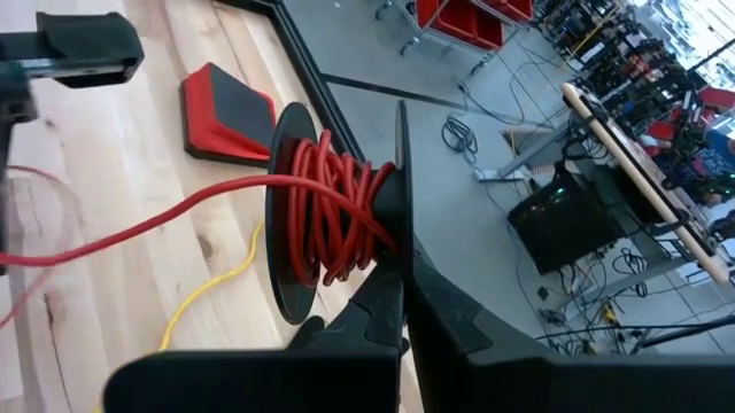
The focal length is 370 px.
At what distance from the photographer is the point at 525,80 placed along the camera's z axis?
4.525 metres

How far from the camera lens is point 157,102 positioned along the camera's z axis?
41.1 centimetres

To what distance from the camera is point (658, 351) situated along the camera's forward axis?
229.8 cm

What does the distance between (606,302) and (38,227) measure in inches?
117.61

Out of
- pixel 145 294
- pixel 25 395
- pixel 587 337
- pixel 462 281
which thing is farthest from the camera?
pixel 587 337

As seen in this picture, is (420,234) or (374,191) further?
(420,234)

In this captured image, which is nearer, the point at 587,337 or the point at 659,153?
the point at 587,337

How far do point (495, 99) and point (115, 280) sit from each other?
3.776 m

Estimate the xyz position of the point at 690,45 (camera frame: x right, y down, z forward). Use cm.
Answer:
(327.8, -166.4, 375.9)

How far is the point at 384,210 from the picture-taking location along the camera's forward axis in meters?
0.114

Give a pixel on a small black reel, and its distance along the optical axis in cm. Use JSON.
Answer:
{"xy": [343, 218], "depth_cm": 11.5}

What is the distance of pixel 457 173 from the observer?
2.440 meters

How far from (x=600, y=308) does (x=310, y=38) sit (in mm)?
2602

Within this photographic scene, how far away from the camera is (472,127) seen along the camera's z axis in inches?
118.39

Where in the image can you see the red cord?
(136, 231)

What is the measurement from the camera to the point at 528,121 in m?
3.835

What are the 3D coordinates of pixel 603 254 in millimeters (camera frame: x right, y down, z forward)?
(1503, 295, 2369)

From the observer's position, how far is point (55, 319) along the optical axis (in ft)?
0.855

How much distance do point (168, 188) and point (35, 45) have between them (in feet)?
0.716
